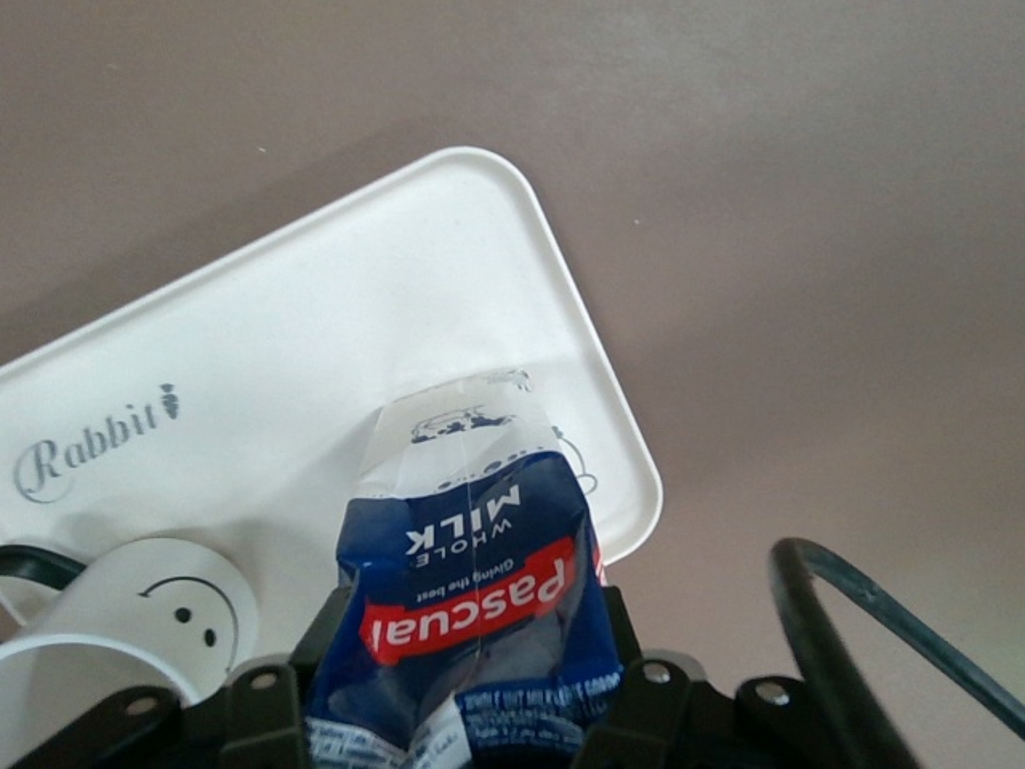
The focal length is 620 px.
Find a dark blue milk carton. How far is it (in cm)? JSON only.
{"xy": [471, 652], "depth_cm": 12.7}
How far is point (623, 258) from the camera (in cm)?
30.3
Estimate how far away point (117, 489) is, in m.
0.293
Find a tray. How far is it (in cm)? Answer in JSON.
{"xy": [204, 415], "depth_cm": 29.1}
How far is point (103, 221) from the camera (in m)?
0.269
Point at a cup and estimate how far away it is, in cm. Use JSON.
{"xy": [157, 612], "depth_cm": 24.6}
